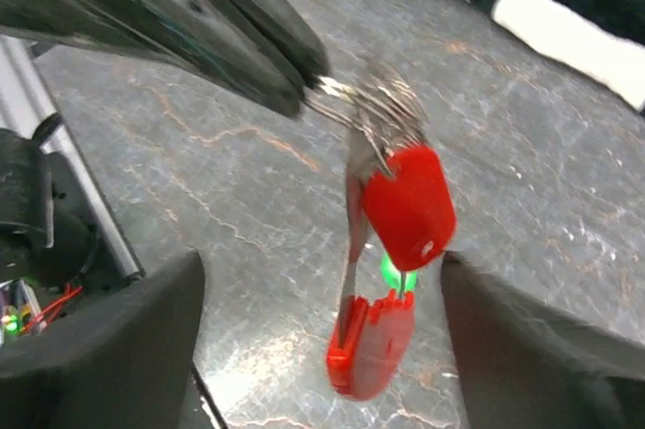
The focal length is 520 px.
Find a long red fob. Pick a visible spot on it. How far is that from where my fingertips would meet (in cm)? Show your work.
Where the fingertips would meet: pixel (322, 262), depth ~ 15.0 cm
Long red fob: pixel (405, 199), depth ~ 11.3 cm
Ahead = object depth - fingertip depth = 11.3 - 15.0 = -3.7 cm
Right of the fingertips ~ 1.9 cm
Down from the fingertips ~ -1.8 cm
Total distance = sqrt(ahead**2 + right**2 + down**2) = sqrt((-3.7)**2 + 1.9**2 + (-1.8)**2) = 4.5 cm
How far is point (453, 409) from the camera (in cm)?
35.0
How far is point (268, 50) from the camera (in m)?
0.081
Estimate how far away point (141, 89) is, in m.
0.492
